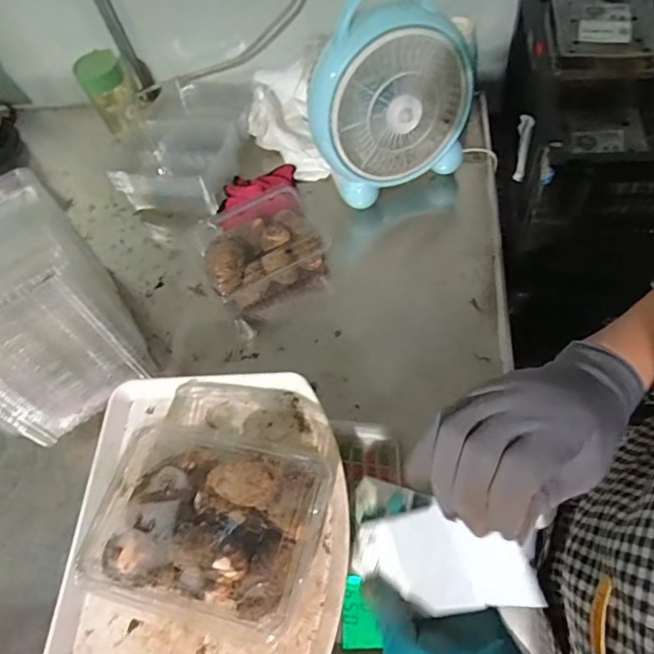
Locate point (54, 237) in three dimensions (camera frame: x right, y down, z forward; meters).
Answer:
(-0.294, -0.097, 0.569)

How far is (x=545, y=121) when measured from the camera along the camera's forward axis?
2.045 ft

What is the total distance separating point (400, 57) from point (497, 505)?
532 mm

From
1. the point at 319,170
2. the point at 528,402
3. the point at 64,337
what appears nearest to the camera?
the point at 528,402

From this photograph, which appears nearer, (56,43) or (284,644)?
(284,644)

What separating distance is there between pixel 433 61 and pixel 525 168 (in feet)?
0.66

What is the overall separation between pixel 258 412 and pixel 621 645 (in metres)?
0.34

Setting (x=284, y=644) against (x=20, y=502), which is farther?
(x=20, y=502)

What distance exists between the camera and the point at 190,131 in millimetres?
787

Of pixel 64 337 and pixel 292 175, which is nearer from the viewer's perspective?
pixel 64 337

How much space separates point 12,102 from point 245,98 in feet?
1.45

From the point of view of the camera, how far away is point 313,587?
405 millimetres

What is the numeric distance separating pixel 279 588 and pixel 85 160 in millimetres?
800

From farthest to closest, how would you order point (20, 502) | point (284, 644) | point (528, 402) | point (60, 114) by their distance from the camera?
1. point (60, 114)
2. point (20, 502)
3. point (284, 644)
4. point (528, 402)

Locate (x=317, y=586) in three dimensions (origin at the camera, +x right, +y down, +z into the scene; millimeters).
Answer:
(-6, 209, 404)

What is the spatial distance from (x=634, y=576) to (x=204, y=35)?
0.89 meters

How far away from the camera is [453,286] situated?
2.184ft

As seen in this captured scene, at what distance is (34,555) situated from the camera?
56.1 centimetres

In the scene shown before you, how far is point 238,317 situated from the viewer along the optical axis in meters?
0.69

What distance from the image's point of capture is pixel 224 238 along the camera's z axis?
66.3 cm

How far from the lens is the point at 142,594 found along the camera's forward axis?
1.226ft

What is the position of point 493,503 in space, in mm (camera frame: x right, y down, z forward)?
(87, 92, 257)

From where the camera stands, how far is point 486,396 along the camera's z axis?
0.921 ft
